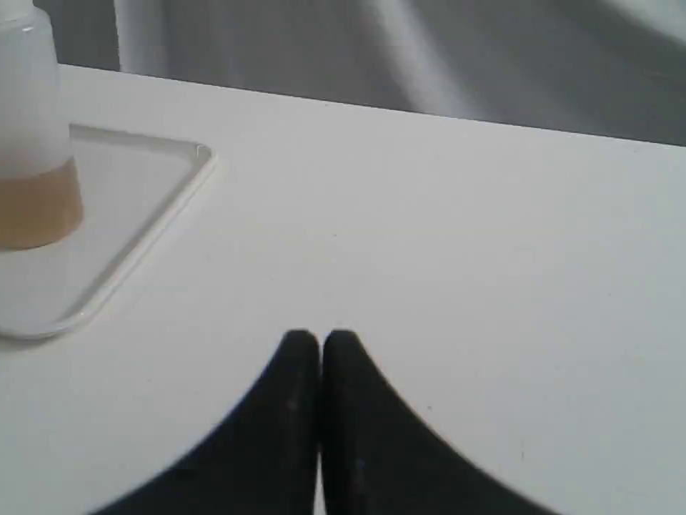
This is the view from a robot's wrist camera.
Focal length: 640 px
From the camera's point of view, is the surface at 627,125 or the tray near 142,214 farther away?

the surface at 627,125

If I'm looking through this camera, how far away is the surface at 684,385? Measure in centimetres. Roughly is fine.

about 40 centimetres

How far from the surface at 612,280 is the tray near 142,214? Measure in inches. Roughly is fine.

about 14 inches

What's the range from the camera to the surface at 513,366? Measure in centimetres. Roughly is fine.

about 39 centimetres

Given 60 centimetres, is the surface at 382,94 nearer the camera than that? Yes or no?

no

